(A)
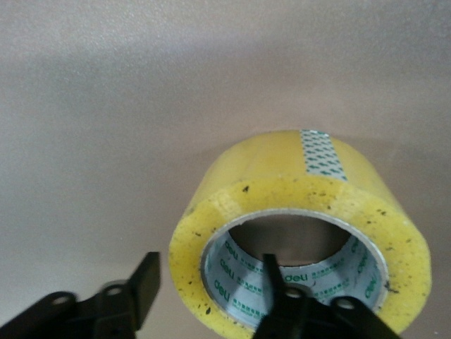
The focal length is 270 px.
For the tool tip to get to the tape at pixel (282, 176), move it three centimetres right, seven centimetres up and six centimetres back.
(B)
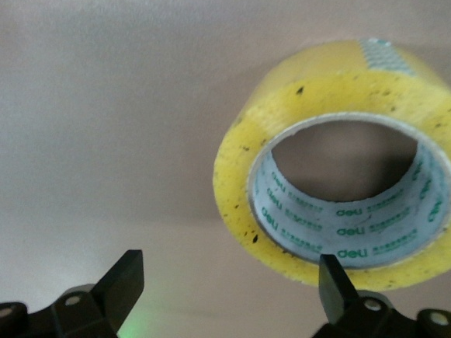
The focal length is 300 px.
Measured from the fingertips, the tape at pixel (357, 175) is nine centimetres away.
